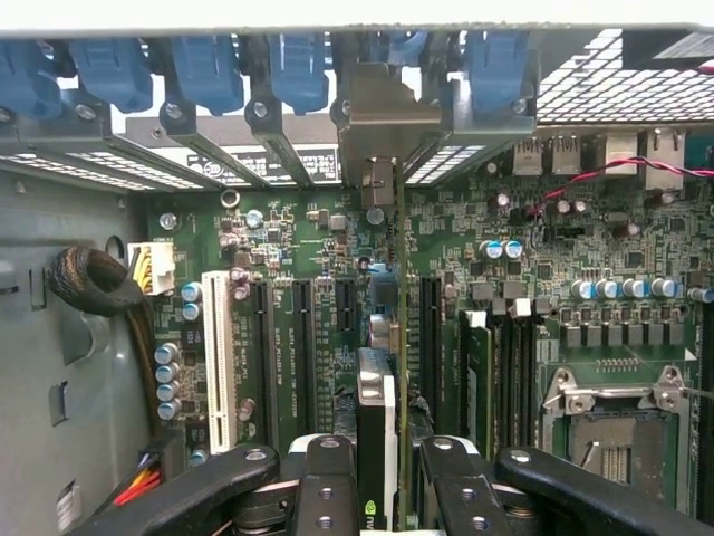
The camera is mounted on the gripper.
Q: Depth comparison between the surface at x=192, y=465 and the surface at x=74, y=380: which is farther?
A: surface at x=192, y=465
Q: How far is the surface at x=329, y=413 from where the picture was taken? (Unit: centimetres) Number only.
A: 21.9
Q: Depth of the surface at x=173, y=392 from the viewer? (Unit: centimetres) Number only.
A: 21.1
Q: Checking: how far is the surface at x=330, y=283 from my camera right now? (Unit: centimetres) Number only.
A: 21.6
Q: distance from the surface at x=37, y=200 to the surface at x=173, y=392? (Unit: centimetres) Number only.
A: 10.6
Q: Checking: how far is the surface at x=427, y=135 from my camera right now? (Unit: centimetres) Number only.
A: 11.3
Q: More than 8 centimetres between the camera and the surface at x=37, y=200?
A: yep
